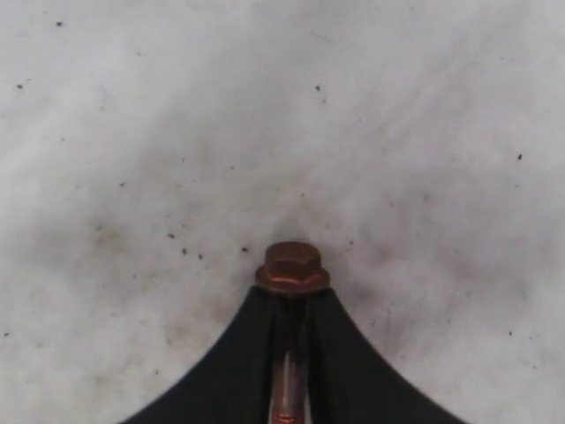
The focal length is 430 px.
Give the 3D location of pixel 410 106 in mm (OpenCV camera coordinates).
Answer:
(36, -25, 124)

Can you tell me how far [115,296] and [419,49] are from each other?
0.110 meters

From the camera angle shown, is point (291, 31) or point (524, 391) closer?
point (291, 31)

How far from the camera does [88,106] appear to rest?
0.115 meters

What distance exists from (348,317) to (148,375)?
0.227 feet

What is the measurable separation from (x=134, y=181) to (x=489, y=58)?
0.344ft

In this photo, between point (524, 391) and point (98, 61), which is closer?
point (98, 61)

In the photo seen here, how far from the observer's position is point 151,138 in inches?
4.66

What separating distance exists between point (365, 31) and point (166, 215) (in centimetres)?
7.5

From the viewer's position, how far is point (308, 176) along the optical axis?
12.5 centimetres

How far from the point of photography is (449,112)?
0.412 feet

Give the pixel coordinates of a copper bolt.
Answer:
[291,268]

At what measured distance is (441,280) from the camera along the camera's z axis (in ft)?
0.440

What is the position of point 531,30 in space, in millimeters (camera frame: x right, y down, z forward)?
(70, -46, 124)

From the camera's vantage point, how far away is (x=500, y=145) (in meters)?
0.129

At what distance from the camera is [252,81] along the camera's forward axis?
0.119 m

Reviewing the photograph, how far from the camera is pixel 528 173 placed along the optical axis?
131 mm
